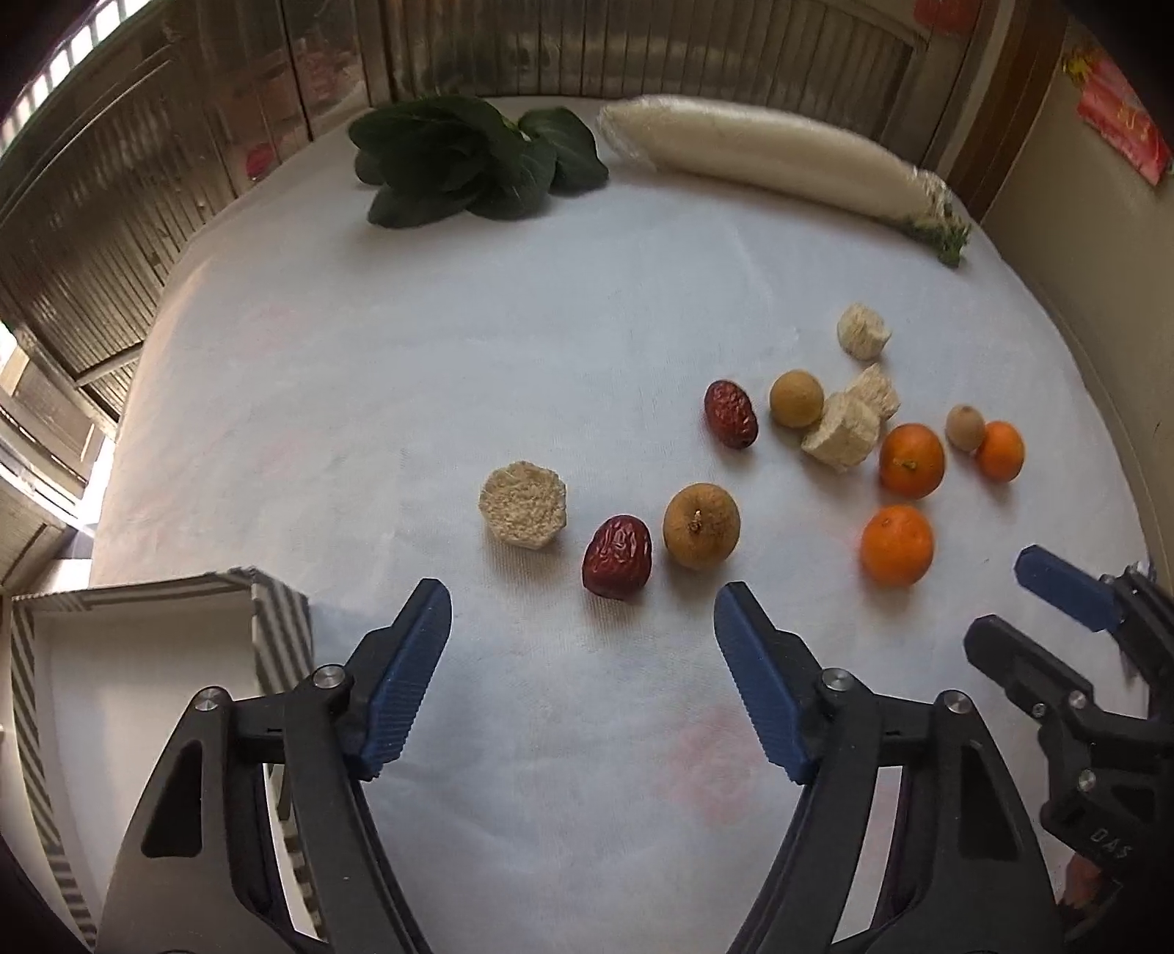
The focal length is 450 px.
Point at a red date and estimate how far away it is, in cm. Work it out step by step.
Pixel: (617, 561)
Endpoints: (617, 516), (617, 599)
Apparent span = 599 − 516 = 83 px
True span ≈ 2.6 cm
Depth = focal length × true span / apparent span = 450 × 2.6 / 83 = 14.1 cm
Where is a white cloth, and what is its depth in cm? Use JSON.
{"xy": [336, 379], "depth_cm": 18.1}
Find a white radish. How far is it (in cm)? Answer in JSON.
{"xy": [776, 150], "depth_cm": 23.6}
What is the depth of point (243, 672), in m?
0.121
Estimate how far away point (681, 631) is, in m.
0.141
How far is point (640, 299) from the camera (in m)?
0.208
